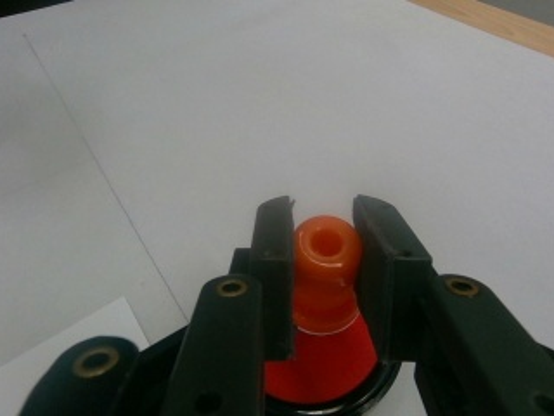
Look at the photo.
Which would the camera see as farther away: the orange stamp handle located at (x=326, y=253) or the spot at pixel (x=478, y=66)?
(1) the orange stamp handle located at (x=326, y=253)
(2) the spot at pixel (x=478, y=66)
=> (2) the spot at pixel (x=478, y=66)
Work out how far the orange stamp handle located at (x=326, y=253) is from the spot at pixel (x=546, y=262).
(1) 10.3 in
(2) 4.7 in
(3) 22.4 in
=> (2) 4.7 in
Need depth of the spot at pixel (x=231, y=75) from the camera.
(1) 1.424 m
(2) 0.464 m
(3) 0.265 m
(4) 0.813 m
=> (3) 0.265 m
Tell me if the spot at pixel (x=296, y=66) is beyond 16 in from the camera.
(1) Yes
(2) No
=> (2) No
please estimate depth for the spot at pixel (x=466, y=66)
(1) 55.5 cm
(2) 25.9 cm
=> (2) 25.9 cm
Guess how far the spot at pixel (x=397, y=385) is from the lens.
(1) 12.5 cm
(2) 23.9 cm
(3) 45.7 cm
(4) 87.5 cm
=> (1) 12.5 cm
